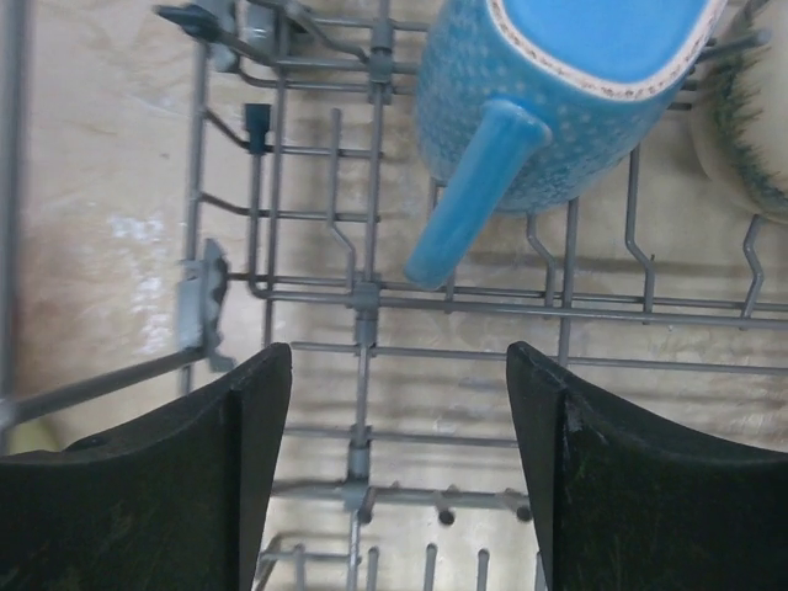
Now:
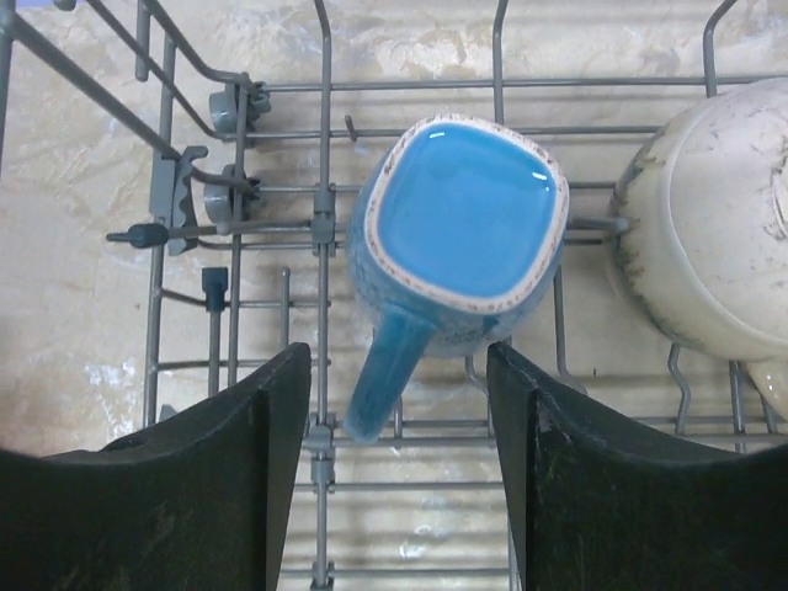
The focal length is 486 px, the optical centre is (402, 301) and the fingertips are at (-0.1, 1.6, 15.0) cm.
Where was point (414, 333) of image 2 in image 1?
[519, 139]
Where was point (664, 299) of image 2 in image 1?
[779, 148]
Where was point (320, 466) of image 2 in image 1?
[364, 325]
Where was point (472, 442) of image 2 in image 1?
[520, 318]
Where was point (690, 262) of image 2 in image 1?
out of view
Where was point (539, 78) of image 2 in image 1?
out of view
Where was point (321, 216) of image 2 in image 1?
[379, 53]
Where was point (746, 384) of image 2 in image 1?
out of view
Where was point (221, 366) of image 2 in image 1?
[261, 215]
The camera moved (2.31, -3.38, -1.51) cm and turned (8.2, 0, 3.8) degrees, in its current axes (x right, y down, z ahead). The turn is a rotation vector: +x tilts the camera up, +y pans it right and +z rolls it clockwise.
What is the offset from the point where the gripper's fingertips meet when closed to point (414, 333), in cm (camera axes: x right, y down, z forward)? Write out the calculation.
Match in image 1: (519, 139)
Lens distortion: small
Without the rotation = (519, 139) rotated by (-8.2, 0, -3.8) degrees = (506, 206)
Parallax in y = 206 - 333 = -127 px
Pixels from centre = 206 - 301 = -95 px
Depth = (focal length * move down - pixels from centre * move ahead) / parallax = (486 * (-3.38) - (-95) * (-1.51)) / (-127) = (-1642.68 - 143.45) / (-127) = -1786.13 / (-127) = 14.1 cm
Right of the camera = (x - centre x) * depth / focal length = (414 - 402) * 14.1 / 486 = 0.3 cm
Down from the camera = (y - centre y) * depth / focal length = (333 - 301) * 14.1 / 486 = 0.9 cm
Offset = (right, down, depth) - fingertips = (0.3, 0.9, 14.1) - (-0.1, 1.6, 15.0) = (0.4, -0.7, -0.9) cm
Between the fingers? maybe
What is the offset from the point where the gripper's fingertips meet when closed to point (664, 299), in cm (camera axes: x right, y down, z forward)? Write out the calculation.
Match in image 1: (779, 148)
Lens distortion: small
Without the rotation = (779, 148) rotated by (-8.2, 0, -3.8) degrees = (757, 198)
Parallax in y = 198 - 299 = -101 px
Pixels from centre = 198 - 301 = -103 px
Depth = (focal length * move down - pixels from centre * move ahead) / parallax = (486 * (-3.38) - (-103) * (-1.51)) / (-101) = (-1642.68 - 155.53) / (-101) = -1798.21 / (-101) = 17.8 cm
Right of the camera = (x - centre x) * depth / focal length = (664 - 402) * 17.8 / 486 = 9.6 cm
Down from the camera = (y - centre y) * depth / focal length = (299 - 301) * 17.8 / 486 = -0.1 cm
Offset = (right, down, depth) - fingertips = (9.6, -0.1, 17.8) - (-0.1, 1.6, 15.0) = (9.7, -1.7, 2.8) cm
Between the fingers? no
